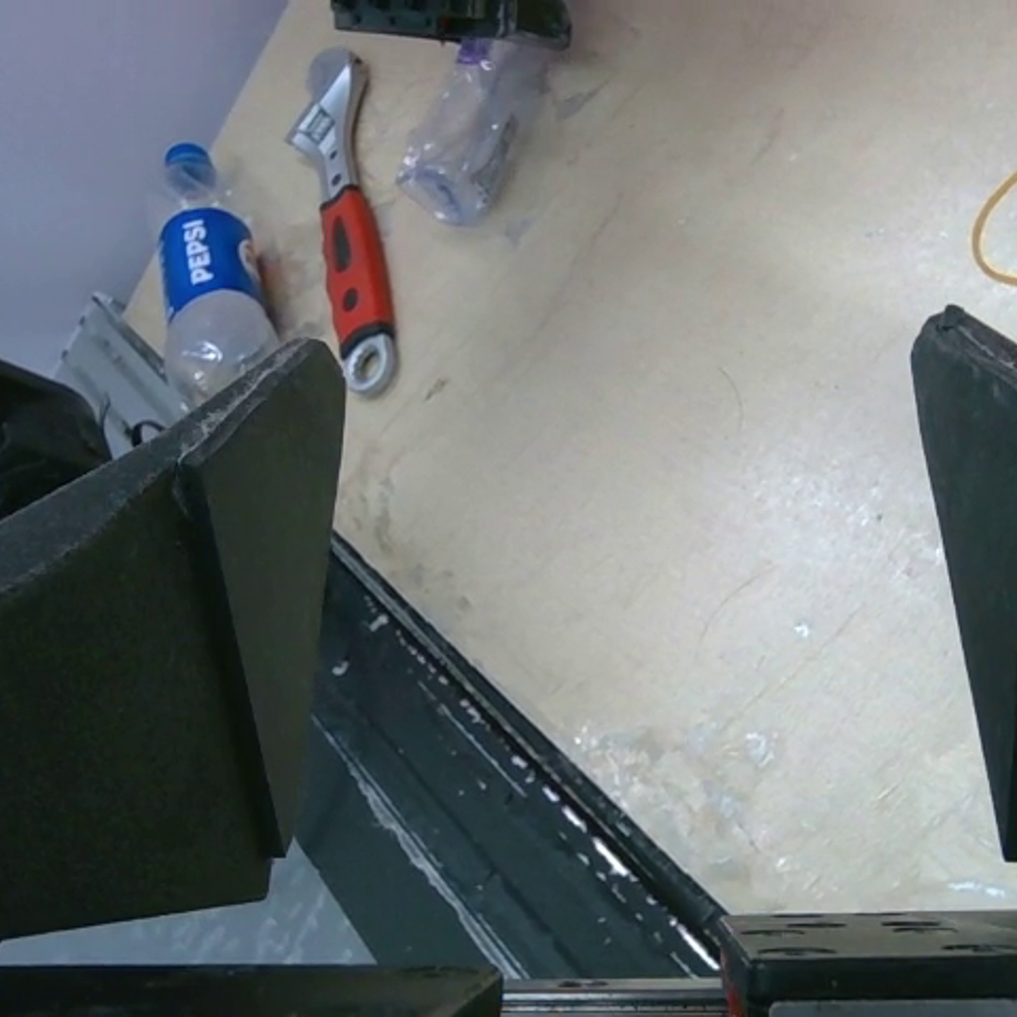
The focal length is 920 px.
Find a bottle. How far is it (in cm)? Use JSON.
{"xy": [219, 329], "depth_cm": 49.9}
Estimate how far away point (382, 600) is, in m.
0.443
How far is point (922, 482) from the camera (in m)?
0.328
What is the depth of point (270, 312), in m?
0.560
